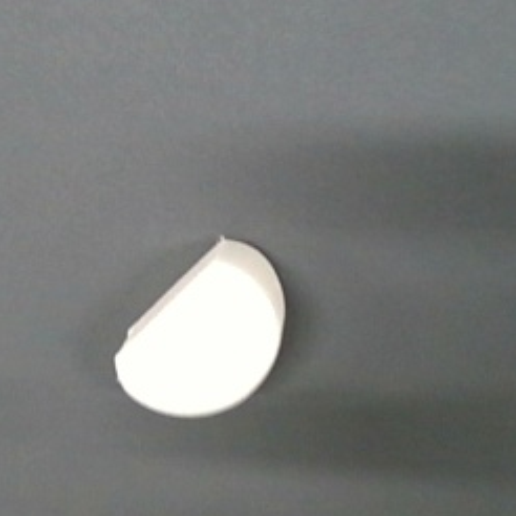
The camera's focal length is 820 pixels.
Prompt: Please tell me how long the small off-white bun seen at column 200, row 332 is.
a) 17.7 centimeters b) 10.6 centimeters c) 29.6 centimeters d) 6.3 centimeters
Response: d) 6.3 centimeters

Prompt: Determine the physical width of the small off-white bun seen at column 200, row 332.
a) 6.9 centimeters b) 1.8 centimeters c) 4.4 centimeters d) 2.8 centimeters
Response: c) 4.4 centimeters

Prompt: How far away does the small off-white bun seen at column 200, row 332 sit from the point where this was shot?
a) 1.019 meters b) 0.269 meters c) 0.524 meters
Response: b) 0.269 meters

